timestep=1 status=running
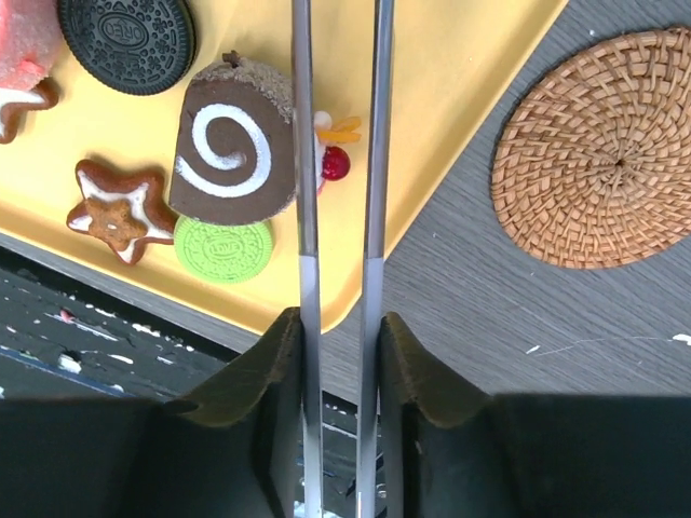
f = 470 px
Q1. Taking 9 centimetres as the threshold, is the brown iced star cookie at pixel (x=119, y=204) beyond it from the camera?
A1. Yes

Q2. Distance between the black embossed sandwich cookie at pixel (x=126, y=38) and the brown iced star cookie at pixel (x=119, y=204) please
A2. Just about 6.8 centimetres.

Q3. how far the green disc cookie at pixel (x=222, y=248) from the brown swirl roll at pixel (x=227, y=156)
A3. Around 5.9 centimetres.

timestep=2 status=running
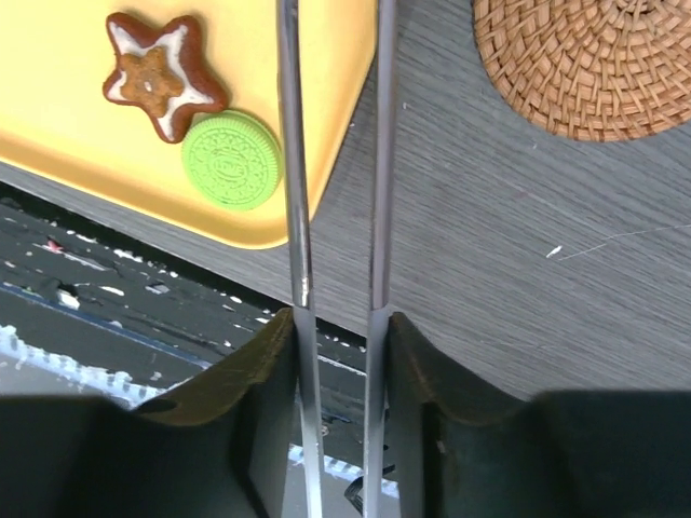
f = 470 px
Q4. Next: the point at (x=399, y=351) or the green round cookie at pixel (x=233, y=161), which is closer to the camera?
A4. The point at (x=399, y=351) is closer.

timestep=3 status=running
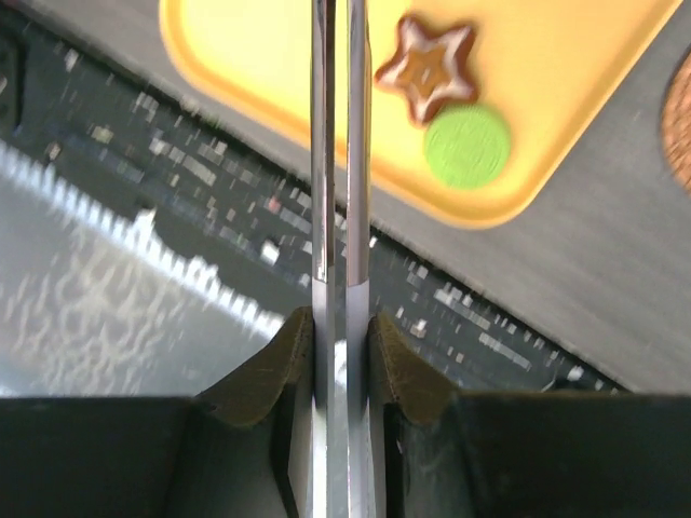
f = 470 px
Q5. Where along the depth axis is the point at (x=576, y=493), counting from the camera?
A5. I'd say 3.0 centimetres.

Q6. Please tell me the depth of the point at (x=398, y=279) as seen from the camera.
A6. 30.3 centimetres.

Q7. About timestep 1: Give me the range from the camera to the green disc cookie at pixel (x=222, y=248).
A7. 21.4 centimetres.

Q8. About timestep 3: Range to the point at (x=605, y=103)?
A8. 21.5 centimetres, roughly.

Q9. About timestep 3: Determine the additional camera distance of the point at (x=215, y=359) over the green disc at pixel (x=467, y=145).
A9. Approximately 16.7 centimetres.

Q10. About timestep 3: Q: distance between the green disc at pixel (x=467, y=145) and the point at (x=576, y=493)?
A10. The distance is about 22.3 centimetres.

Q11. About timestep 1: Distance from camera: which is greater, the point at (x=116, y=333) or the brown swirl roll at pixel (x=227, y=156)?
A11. Farther: the point at (x=116, y=333)

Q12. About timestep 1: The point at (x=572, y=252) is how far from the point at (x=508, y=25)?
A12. Looks like 11.0 centimetres.

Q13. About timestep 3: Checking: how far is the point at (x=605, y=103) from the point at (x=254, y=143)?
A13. Somewhere around 19.2 centimetres.

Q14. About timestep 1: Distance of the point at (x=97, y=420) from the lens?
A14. That's 3.3 centimetres.

